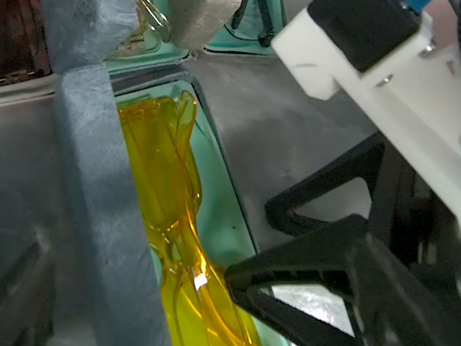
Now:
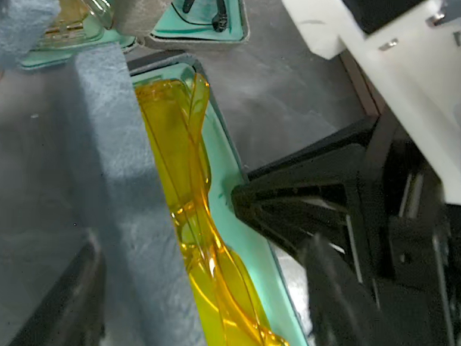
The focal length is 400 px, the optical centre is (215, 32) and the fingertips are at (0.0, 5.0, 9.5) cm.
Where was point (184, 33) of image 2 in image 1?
[233, 47]
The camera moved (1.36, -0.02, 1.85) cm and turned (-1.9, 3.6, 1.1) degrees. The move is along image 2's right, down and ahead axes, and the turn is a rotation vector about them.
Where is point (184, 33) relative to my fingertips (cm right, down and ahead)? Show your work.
Same point in image 1: (233, 47)
Lens distortion: small
Corrected for the turn = (233, 47) rotated by (1.9, -3.6, -1.1) degrees = (208, 34)
Parallax in x = 208 - 184 = 24 px
Pixels from centre = 208 - 215 = -7 px
Depth = (focal length * move right - pixels from centre * move ahead) / parallax = (400 * 1.36 - (-7) * 1.85) / 24 = (544 - (-12.95)) / 24 = 556.95 / 24 = 23.2 cm
Right of the camera = (x - centre x) * depth / focal length = (184 - 215) * 23.2 / 400 = -1.8 cm
Down from the camera = (y - centre y) * depth / focal length = (33 - 32) * 23.2 / 400 = 0.1 cm
Offset = (right, down, depth) - fingertips = (-1.8, 0.1, 23.2) - (0.0, 5.0, 9.5) = (-1.8, -4.9, 13.7) cm
Would the fingertips close on that exact spot? no
